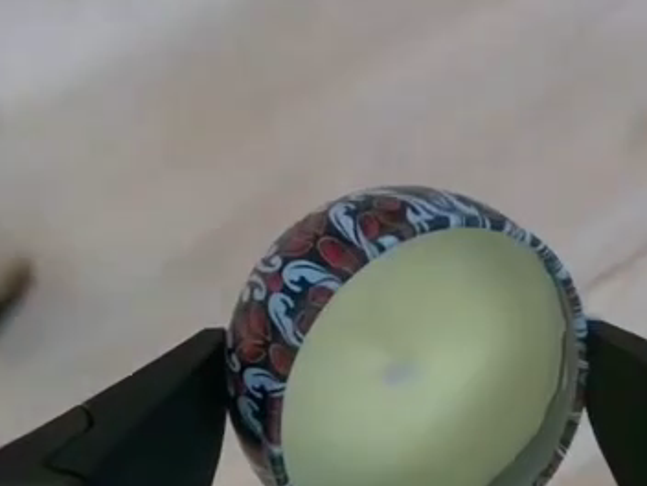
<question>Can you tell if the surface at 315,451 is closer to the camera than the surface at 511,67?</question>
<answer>Yes</answer>
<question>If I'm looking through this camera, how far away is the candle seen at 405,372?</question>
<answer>About 10.6 cm</answer>
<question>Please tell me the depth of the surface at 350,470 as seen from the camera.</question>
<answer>About 10.4 cm</answer>
